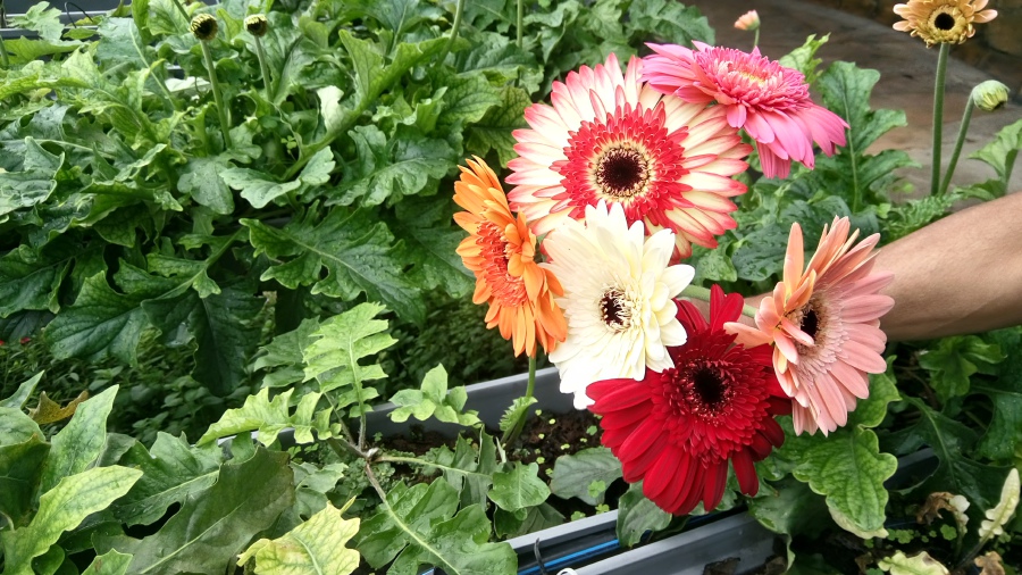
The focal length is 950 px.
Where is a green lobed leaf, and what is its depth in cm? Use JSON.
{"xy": [341, 258], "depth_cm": 71.4}
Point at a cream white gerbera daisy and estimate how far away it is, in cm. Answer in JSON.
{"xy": [613, 298], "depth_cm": 42.1}
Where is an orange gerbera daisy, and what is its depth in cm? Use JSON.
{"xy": [824, 325], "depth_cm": 41.9}
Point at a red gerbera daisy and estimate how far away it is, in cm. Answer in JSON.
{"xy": [696, 413], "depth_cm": 42.4}
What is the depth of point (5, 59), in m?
0.86
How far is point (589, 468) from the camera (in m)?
0.63
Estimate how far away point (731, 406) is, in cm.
42.3
